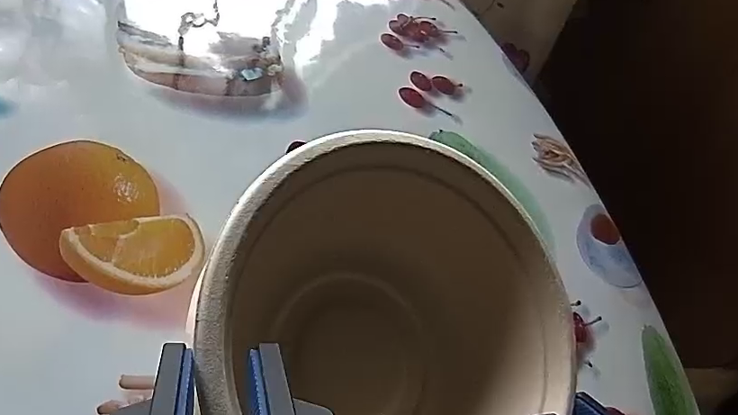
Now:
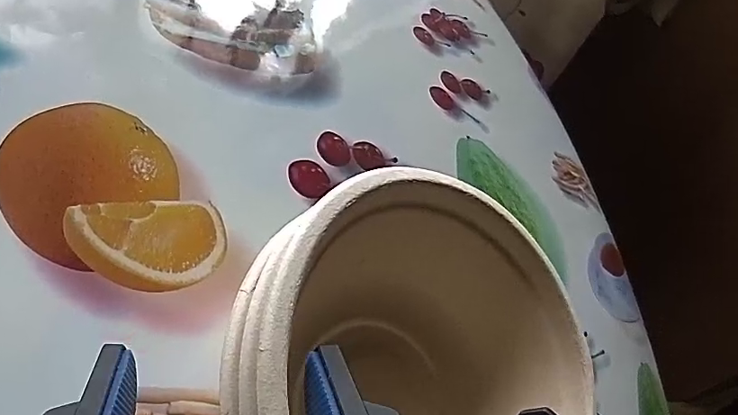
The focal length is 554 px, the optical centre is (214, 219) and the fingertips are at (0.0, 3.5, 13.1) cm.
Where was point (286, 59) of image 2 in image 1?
[254, 82]
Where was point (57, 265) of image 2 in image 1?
[57, 279]
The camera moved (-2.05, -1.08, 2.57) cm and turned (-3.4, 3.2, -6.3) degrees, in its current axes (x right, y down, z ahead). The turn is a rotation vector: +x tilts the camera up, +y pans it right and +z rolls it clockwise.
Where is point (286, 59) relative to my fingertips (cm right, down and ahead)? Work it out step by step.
Match in image 1: (254, 82)
Lens distortion: small
Without the rotation = (254, 82) rotated by (3.4, -3.2, 6.3) degrees = (240, 51)
Disparity in x = 240 − 286 = -46 px
Pixels from centre = 240 − 214 = 26 px
Depth = (focal length × move right − pixels from centre × move ahead) / disparity = (554 × (-2.05) − 26 × 2.57) / (-46) = (-1135.7 − 66.82) / (-46) = -1202.52 / (-46) = 26.1 cm
Right of the camera ≈ 3.5 cm
Down from the camera ≈ -7.8 cm
From the fingertips = (right, down, depth) − fingertips = (3.5, -7.8, 26.1) − (0.0, 3.5, 13.1) = (3.5, -11.3, 13.0) cm
Would closing now pinch that exact spot? no
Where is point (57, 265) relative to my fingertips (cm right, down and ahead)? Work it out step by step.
Match in image 1: (57, 279)
Lens distortion: small
Without the rotation = (57, 279) rotated by (3.4, -3.2, 6.3) degrees = (20, 227)
Disparity in y = 227 − 265 = -38 px
Pixels from centre = 227 − 219 = 8 px
Depth = (focal length × move down − pixels from centre × move ahead) / disparity = (554 × (-1.08) − 8 × 2.57) / (-38) = (-598.32 − 20.56) / (-38) = -618.88 / (-38) = 16.3 cm
Right of the camera ≈ -4.8 cm
Down from the camera ≈ 1.4 cm
From the fingertips = (right, down, depth) − fingertips = (-4.8, 1.4, 16.3) − (0.0, 3.5, 13.1) = (-4.8, -2.1, 3.2) cm
Would closing now pinch that exact spot? no
